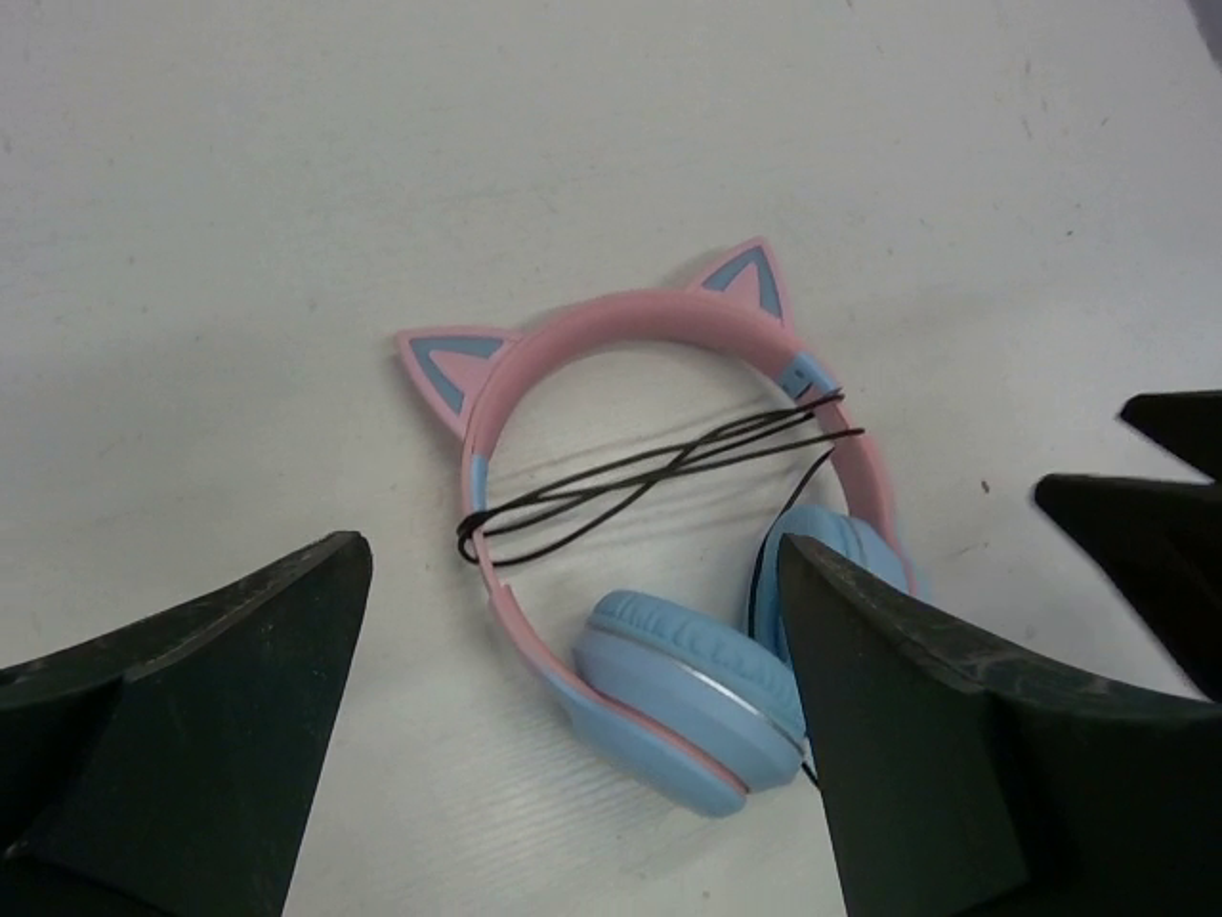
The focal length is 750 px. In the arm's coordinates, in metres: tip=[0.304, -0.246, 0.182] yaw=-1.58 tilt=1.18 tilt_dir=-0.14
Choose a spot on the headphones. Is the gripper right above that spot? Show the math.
Headphones: at (690, 702)
Where the gripper would land: (467, 612)
Gap right in the image: about 0.063 m
Gap up in the image: about -0.032 m
Image right, in the arm's axes = (cos(yaw), sin(yaw)) = (cos(-1.58), sin(-1.58)) = (-0.009, -1.000)
Image up, in the arm's axes = (-sin(yaw), cos(yaw)) = (1.000, -0.009)
Move = gap right * image right + gap up * image up = 0.063 * (-0.009, -1.000) + (-0.032) * (1.000, -0.009) = (-0.033, -0.063) m
Target = tip + move = (0.304, -0.246) + (-0.033, -0.063) = (0.271, -0.309) m
Distance to move = sqrt((-0.033)^2 + (-0.063)^2) = 0.071 m
Lined up (within 0.02 m)? 0.071 >= 0.02, so no
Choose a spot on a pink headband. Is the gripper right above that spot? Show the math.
Pink headband: at (472, 373)
Where the gripper would land: (467, 612)
Gap right in the image: about -0.006 m
Gap up in the image: about 0.089 m
Image right, in the arm's axes = (cos(yaw), sin(yaw)) = (cos(-1.58), sin(-1.58)) = (-0.009, -1.000)
Image up, in the arm's axes = (-sin(yaw), cos(yaw)) = (1.000, -0.009)
Move = gap right * image right + gap up * image up = -0.006 * (-0.009, -1.000) + 0.089 * (1.000, -0.009) = (0.089, 0.005) m
Target = tip + move = (0.304, -0.246) + (0.089, 0.005) = (0.393, -0.241) m
Distance to move = sqrt(0.089^2 + 0.005^2) = 0.089 m
Lined up (within 0.02 m)? 0.089 >= 0.02, so no
